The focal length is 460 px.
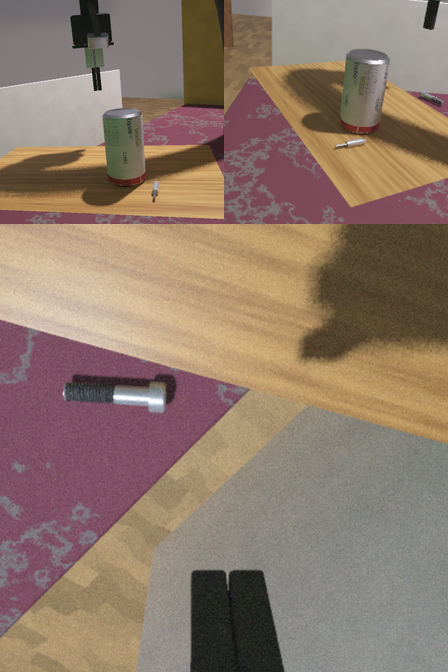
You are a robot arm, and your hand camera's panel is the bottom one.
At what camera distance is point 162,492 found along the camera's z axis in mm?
1108

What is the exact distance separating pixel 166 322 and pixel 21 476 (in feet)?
0.39

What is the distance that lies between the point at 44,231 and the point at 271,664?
0.20m

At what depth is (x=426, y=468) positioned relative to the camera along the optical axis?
619 mm

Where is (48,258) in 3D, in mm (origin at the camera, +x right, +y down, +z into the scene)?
(-81, -87, 211)

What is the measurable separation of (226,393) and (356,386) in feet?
0.22

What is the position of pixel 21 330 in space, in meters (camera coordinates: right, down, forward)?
(-0.099, -0.057, 0.224)

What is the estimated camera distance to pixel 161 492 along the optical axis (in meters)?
1.11

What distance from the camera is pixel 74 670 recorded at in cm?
134.0

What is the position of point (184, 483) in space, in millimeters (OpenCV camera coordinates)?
(-93, 85, 1102)

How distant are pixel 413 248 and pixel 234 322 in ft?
0.29

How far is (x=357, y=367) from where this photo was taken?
240mm

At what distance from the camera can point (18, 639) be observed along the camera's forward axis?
1282mm

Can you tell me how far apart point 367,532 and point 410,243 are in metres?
0.47

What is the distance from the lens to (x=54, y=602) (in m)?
1.23

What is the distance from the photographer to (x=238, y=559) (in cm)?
82.9

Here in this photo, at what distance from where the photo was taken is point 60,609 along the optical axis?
1.24 meters
